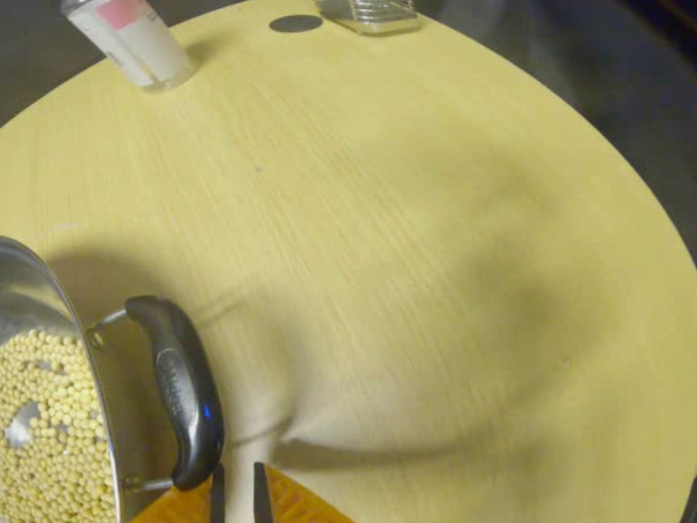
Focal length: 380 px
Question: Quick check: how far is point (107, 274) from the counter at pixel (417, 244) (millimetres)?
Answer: Straight line: 199 millimetres.

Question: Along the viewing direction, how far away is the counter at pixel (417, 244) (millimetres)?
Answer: It's about 210 millimetres away.

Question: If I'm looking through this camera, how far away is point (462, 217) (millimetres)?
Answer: 217 millimetres, roughly.

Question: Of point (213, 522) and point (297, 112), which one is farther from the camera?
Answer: The farther one is point (297, 112).

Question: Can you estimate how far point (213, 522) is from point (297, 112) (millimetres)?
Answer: About 284 millimetres apart.

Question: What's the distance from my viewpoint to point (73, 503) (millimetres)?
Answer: Somewhere near 135 millimetres.

